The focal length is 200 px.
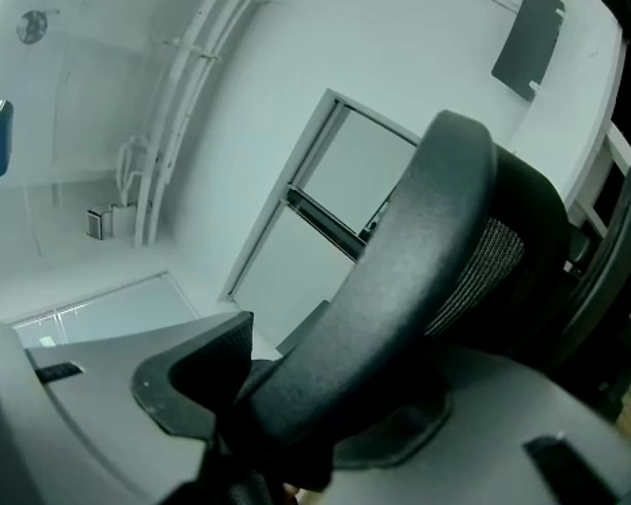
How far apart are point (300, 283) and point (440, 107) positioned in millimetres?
1468

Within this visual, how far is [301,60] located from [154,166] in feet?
4.908

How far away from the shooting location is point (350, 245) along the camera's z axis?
4.698 ft

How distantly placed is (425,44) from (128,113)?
2521mm

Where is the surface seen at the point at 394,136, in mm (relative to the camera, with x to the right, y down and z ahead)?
(495, -684, 1086)

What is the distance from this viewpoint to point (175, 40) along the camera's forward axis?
28.03 inches

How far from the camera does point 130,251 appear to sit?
1734 mm

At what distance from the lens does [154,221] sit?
5.802ft

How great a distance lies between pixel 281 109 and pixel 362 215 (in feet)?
2.934

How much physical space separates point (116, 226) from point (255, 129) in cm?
186.9

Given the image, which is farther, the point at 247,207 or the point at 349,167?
the point at 247,207

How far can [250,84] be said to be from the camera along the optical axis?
1.157m

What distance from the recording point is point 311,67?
955mm

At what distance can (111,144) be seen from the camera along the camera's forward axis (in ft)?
4.395

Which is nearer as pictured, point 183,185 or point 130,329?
point 130,329

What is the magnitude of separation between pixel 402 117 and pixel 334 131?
0.488m

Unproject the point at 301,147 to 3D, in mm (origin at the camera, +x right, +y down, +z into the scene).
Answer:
(-82, -695, 1238)

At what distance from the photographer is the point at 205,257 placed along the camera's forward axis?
1.903 m

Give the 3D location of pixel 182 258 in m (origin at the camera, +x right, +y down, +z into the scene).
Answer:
(-1.509, 0.114, 2.082)

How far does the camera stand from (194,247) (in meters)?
1.955
